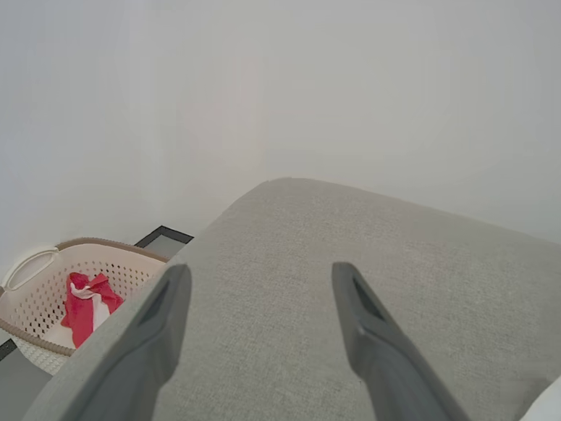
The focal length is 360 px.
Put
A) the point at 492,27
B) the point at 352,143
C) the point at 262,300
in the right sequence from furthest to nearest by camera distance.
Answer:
the point at 352,143 > the point at 492,27 > the point at 262,300

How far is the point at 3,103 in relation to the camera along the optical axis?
0.504 meters

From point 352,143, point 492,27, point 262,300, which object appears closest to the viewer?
point 262,300

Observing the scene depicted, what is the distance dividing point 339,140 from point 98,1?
483mm

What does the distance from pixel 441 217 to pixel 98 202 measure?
0.643 m

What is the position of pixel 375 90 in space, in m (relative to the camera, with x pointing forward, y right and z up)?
(0.565, 0.148, 0.189)

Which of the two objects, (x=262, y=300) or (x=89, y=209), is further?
(x=89, y=209)

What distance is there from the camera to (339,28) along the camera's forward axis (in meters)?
0.540

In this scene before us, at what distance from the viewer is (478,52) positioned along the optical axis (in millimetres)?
496

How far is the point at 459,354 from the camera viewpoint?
0.897ft

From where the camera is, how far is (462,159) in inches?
22.60

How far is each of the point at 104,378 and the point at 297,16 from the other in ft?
1.955

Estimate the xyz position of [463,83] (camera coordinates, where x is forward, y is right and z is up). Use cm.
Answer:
(52.0, 26.3, 18.3)

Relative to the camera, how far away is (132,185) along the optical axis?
0.808 metres

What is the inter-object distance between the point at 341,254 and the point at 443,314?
0.108 metres

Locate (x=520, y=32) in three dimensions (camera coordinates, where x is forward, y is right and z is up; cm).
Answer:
(47.0, 31.5, 23.5)

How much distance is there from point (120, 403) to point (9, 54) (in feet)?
2.044

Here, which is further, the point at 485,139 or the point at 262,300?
the point at 485,139

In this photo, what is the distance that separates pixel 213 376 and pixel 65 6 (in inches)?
23.97

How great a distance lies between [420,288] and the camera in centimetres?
33.0

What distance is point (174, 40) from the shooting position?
0.662 meters

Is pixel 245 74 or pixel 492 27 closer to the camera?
pixel 492 27

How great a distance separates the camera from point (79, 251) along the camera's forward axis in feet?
2.278
